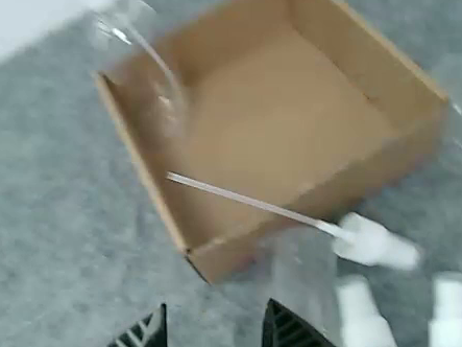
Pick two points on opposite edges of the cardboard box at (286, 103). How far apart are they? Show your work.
True size ≈ 15.3 cm
Edges: (145, 184), (391, 45)
Size in pixels = sqrt((391 - 145)^2 + (184 - 45)^2) = 283 px
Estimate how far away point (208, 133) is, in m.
0.327
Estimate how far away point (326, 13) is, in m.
0.296
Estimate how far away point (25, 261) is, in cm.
32.1
